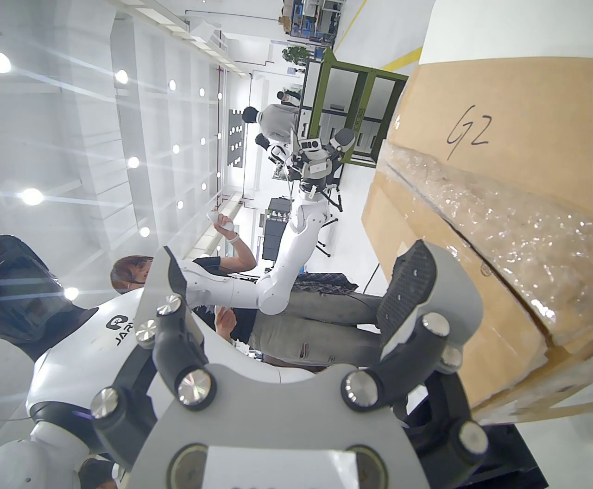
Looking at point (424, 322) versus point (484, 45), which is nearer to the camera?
point (424, 322)

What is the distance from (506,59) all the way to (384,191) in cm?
19.3

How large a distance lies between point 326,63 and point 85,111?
444.5 cm

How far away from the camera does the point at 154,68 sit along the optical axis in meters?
4.545

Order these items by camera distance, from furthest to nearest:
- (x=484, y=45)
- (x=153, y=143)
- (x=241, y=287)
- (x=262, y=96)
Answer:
(x=262, y=96) > (x=153, y=143) > (x=241, y=287) > (x=484, y=45)

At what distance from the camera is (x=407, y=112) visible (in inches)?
10.58

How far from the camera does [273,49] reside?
572.6 centimetres

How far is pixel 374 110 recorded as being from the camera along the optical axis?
167.0 cm

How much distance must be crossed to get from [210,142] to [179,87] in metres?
1.646

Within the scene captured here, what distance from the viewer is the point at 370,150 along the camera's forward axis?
6.208 ft

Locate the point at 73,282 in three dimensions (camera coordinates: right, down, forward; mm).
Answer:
(-3902, 860, 3869)

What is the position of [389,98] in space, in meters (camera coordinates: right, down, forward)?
(0.747, -1.009, 1.567)

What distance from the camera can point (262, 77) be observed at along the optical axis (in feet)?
20.262

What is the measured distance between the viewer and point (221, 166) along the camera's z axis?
6.848 m

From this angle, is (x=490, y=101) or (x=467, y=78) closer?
(x=490, y=101)

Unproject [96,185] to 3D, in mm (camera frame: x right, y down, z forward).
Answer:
(-3578, -932, 4010)

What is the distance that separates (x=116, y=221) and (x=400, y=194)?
559.2cm

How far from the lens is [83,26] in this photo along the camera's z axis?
3.204 m

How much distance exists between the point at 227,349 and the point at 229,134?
23.414 ft

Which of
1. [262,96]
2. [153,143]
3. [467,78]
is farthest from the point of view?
[262,96]

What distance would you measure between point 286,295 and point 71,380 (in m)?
0.482

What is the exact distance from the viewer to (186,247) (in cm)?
632.2

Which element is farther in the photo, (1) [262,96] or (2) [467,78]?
(1) [262,96]
